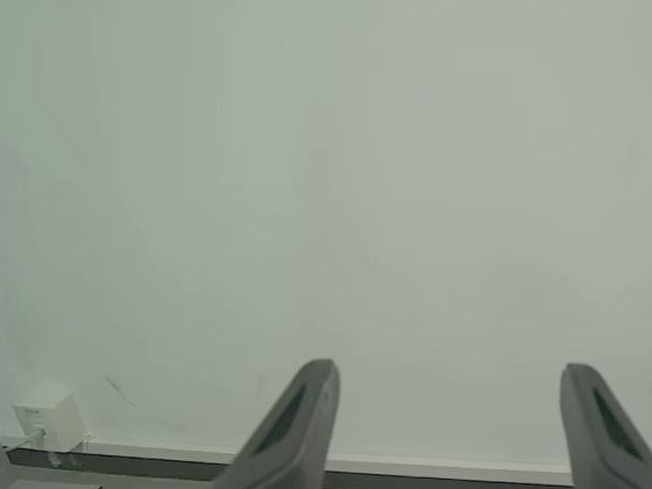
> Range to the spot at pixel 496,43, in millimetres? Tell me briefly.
Approximately 597 mm.
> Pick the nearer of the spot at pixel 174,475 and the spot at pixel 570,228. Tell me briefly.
The spot at pixel 570,228, I think.
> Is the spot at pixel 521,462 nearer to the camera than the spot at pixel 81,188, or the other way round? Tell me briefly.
The spot at pixel 521,462, I think.
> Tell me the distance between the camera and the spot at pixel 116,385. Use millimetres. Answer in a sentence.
It's about 985 mm away.
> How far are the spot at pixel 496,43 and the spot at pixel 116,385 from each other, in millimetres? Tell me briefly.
Around 780 mm.
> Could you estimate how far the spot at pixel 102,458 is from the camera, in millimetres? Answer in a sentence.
It's roughly 1027 mm from the lens.
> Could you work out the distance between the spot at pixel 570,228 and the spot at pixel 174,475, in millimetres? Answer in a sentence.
They're about 777 mm apart.
